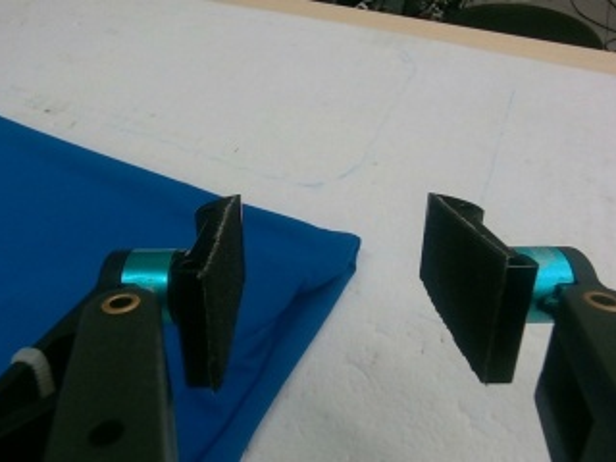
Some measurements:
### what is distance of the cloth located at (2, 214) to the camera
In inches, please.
about 8.8 in

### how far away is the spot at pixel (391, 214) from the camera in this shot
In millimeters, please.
about 227 mm

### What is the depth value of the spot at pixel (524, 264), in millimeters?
about 76 mm

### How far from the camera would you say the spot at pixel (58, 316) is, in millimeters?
about 184 mm

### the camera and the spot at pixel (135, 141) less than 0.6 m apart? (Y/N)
Y

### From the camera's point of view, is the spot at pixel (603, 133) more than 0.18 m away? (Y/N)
Y

